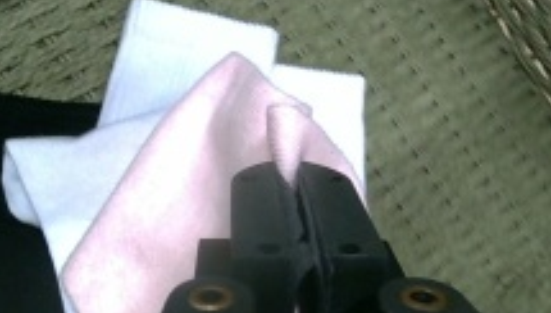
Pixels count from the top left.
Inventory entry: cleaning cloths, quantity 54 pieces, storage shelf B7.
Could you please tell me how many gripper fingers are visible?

There are two gripper fingers visible.

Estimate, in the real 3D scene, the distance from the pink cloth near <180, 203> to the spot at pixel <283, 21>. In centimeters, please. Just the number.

15.9

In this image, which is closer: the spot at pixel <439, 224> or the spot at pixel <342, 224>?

spot at pixel <342, 224>

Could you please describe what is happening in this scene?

A black two-fingered gripper is pinching a raised fold of a pink cloth. Pale, whitish-blue fabric lies beneath it, with something black at the left. The surface around them is a greenish woven material.

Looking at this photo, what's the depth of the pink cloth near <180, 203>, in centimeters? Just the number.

15.1

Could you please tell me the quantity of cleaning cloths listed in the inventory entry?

54 pieces

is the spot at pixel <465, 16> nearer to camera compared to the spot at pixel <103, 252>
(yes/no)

no

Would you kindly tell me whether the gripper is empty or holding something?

Holding something

